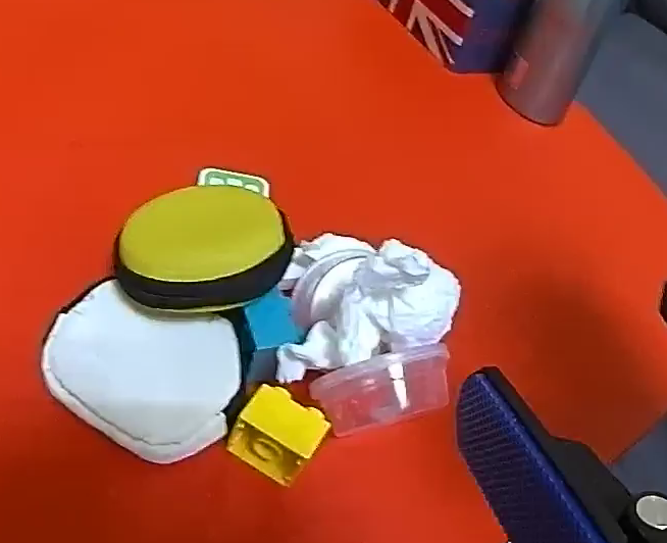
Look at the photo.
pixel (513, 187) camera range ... 0.432m
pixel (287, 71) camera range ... 0.446m
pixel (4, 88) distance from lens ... 0.354m
